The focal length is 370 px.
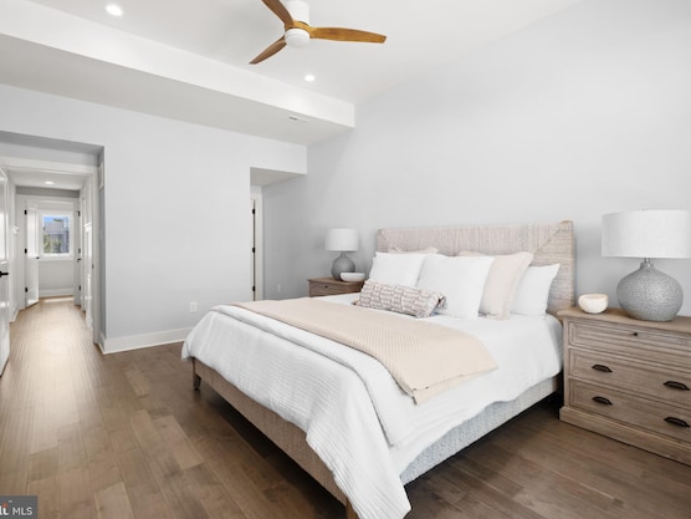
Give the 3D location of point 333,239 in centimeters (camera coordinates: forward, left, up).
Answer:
(438, 14, 24)

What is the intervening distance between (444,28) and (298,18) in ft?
4.21

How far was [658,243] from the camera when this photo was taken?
1.92 meters

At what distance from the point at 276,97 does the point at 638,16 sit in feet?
9.92

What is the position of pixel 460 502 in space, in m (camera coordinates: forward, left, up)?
(1.60, -0.50, -1.05)

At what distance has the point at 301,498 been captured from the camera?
1642 mm

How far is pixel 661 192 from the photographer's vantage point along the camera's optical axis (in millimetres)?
2295

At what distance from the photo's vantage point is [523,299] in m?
2.64

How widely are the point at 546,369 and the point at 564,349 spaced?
0.19 m

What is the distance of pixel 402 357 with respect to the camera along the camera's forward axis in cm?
158

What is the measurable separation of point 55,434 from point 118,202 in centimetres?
250

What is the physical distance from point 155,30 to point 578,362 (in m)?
3.91

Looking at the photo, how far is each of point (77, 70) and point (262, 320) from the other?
8.85 ft

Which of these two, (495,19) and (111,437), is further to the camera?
(495,19)

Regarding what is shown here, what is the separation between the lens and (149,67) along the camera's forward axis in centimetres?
311

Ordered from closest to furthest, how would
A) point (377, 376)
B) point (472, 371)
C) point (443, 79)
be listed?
point (377, 376) → point (472, 371) → point (443, 79)

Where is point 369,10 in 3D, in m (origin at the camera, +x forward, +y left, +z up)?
(2.72, -0.18, 1.84)

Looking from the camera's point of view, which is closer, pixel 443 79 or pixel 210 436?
pixel 210 436

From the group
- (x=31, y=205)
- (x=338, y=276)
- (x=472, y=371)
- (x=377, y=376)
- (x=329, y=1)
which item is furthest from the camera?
(x=31, y=205)

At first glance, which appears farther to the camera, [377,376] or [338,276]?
[338,276]

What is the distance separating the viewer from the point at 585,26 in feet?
8.51

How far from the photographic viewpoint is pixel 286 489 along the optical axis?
5.59ft

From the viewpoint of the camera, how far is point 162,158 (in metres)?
4.23
